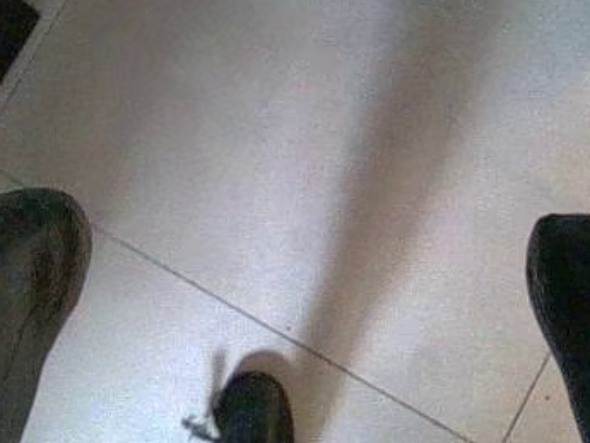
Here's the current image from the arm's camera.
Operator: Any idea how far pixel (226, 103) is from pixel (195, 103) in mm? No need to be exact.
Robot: approx 32 millimetres
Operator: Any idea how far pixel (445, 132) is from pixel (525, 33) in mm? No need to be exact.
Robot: approx 128 millimetres
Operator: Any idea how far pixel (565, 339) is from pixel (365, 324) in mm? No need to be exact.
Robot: approx 593 millimetres
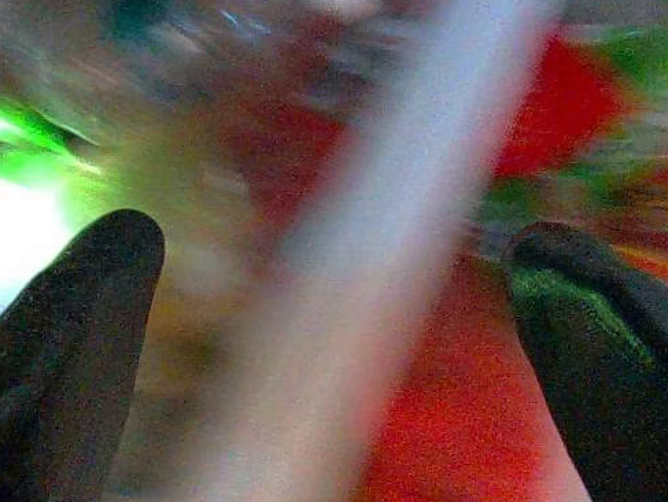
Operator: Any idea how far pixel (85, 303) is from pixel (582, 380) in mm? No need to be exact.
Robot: approx 69 millimetres
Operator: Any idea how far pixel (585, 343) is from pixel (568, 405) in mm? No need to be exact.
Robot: approx 12 millimetres
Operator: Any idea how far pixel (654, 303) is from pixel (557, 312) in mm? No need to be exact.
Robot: approx 17 millimetres
